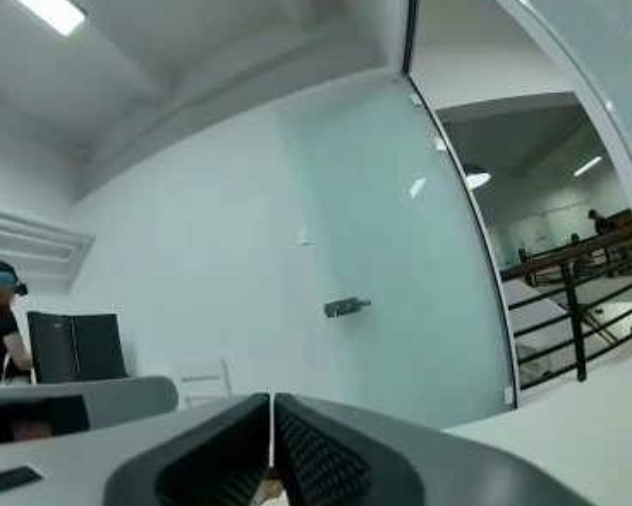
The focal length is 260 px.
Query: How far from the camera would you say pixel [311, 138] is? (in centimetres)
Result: 152.9 cm.
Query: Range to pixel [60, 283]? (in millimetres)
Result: 1698 mm.
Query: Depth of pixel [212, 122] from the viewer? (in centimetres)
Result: 181.0 cm.
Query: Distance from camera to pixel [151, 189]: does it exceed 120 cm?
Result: Yes.
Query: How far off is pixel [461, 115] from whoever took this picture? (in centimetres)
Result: 174.2 cm.
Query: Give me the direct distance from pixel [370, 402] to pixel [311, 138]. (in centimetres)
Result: 153.1 cm.
